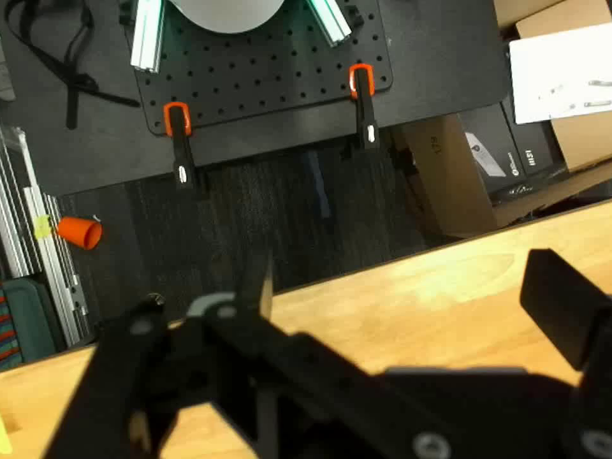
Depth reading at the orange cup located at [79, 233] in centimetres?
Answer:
Approx. 125.2 centimetres
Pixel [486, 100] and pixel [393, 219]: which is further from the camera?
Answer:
Pixel [393, 219]
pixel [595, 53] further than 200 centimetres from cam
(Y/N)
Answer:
N
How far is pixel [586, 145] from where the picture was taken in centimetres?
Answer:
Approx. 110.1 centimetres
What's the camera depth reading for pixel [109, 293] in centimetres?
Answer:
Approx. 131.8 centimetres
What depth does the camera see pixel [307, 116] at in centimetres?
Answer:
Approx. 57.0 centimetres
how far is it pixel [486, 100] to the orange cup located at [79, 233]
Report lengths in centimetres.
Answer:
Approx. 107.8 centimetres
